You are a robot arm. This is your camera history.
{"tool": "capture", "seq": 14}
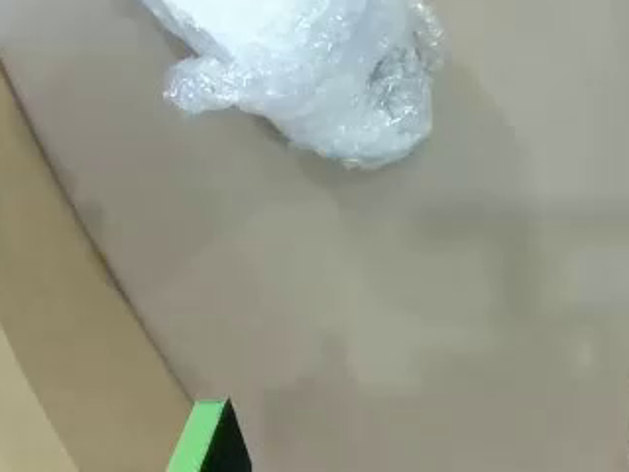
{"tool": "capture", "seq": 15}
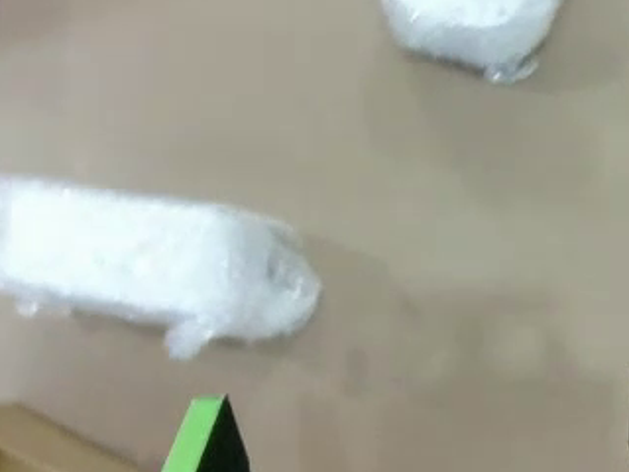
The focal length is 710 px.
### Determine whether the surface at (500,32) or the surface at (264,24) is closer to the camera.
surface at (500,32)

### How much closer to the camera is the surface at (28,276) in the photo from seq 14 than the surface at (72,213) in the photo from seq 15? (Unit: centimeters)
10.9

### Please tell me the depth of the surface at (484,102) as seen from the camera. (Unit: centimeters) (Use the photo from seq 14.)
24.5

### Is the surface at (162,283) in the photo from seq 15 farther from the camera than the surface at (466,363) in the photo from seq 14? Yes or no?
yes

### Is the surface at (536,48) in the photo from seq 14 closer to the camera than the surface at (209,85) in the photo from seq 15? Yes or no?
yes

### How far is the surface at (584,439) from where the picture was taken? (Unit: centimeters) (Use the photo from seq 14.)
22.8

